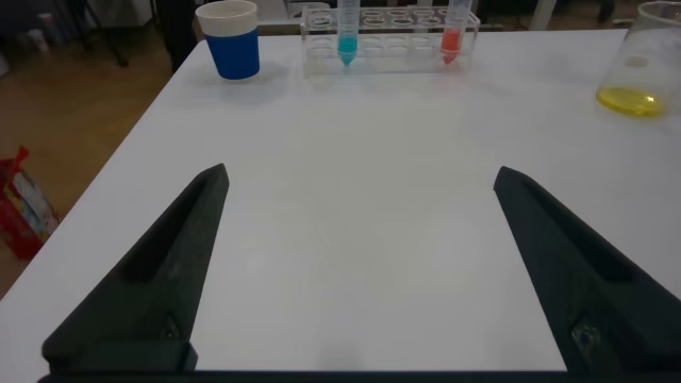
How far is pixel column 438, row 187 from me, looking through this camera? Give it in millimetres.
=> 327 millimetres, roughly.
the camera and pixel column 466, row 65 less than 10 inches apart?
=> No
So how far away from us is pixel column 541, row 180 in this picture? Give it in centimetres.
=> It's 33.4 centimetres away.
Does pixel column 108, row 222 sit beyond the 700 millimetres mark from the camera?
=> No
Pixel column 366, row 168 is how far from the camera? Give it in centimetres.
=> Maybe 34.8 centimetres.
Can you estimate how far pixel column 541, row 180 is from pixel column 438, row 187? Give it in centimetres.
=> approx 10.3 centimetres
